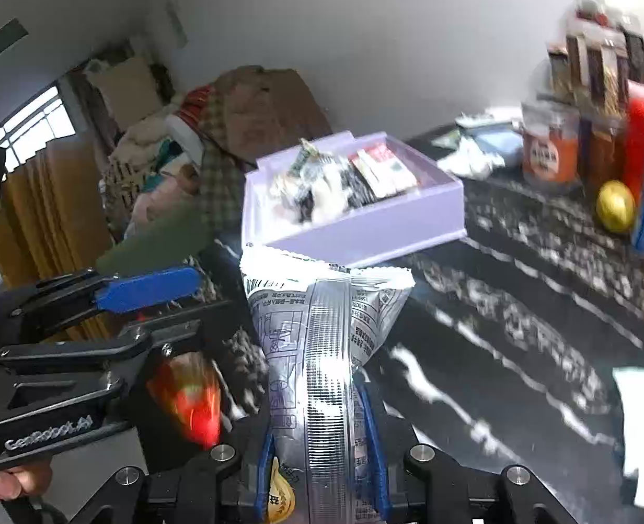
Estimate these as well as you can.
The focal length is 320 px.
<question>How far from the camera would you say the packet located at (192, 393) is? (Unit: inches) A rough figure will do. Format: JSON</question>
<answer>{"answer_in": 6}</answer>
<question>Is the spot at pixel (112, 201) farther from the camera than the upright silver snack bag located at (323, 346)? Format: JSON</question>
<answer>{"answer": true}</answer>
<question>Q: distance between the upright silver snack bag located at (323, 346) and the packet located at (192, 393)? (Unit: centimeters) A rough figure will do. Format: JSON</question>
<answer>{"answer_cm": 10}</answer>
